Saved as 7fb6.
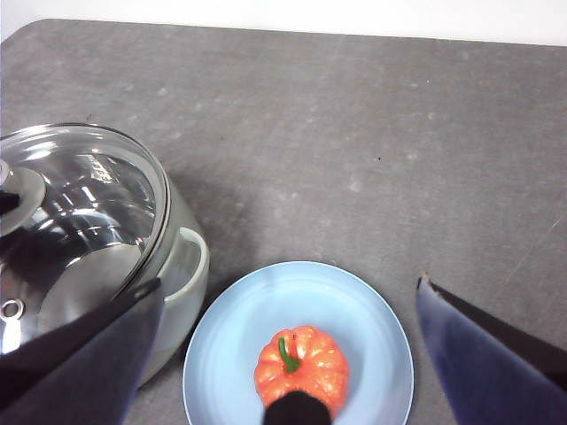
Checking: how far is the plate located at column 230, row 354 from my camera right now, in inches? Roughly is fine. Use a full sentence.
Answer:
The camera sees the plate located at column 230, row 354 at a depth of 15 in.
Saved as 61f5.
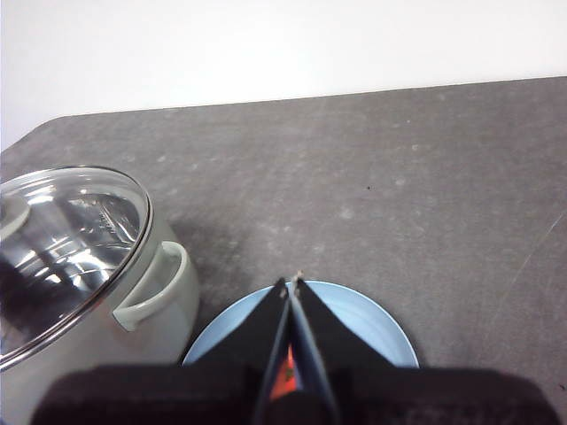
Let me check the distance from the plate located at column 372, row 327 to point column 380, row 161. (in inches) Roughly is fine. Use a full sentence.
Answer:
Measured in 3D, the distance from the plate located at column 372, row 327 to point column 380, row 161 is 11 in.
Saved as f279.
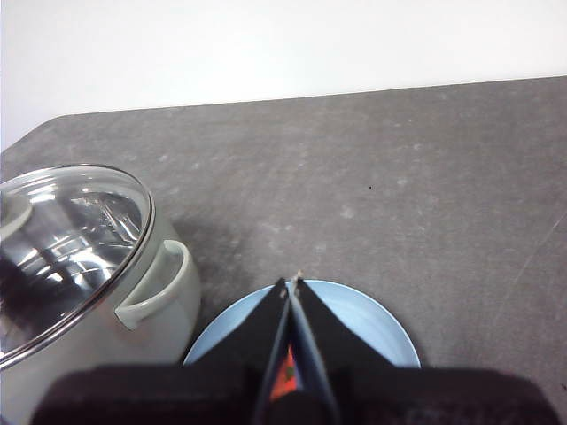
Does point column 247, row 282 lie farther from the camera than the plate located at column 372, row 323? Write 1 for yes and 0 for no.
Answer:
1
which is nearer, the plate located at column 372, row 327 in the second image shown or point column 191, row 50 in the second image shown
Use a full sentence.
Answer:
Out of the plate located at column 372, row 327 in the second image shown and point column 191, row 50 in the second image shown, closest to the camera is the plate located at column 372, row 327 in the second image shown.
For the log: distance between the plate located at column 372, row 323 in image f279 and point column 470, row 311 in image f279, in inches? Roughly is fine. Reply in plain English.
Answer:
Straight-line distance, the plate located at column 372, row 323 in image f279 to point column 470, row 311 in image f279: 3 in.
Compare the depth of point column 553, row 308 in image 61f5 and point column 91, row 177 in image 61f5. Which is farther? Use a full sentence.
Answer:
Out of point column 553, row 308 in image 61f5 and point column 91, row 177 in image 61f5, the one further from the camera is point column 91, row 177 in image 61f5.
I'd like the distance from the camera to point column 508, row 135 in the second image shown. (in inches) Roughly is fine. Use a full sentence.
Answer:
The camera is separated from point column 508, row 135 in the second image shown by 21 in.
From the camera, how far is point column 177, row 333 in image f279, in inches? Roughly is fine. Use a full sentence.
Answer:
The estimated depth of point column 177, row 333 in image f279 from the camera is 13 in.
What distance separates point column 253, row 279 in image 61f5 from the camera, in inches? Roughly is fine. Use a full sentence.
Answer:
The estimated depth of point column 253, row 279 in image 61f5 from the camera is 17 in.
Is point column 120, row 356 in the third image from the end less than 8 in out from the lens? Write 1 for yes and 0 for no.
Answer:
1
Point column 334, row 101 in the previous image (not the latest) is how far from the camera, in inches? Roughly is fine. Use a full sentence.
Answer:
In camera coordinates, point column 334, row 101 in the previous image (not the latest) has a depth of 29 in.
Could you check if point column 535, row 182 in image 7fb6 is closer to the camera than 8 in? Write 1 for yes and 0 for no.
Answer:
0
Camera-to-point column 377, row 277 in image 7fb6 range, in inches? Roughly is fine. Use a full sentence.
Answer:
The depth of point column 377, row 277 in image 7fb6 is 16 in.
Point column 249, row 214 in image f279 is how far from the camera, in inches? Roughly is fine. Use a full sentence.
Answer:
In camera coordinates, point column 249, row 214 in image f279 has a depth of 21 in.
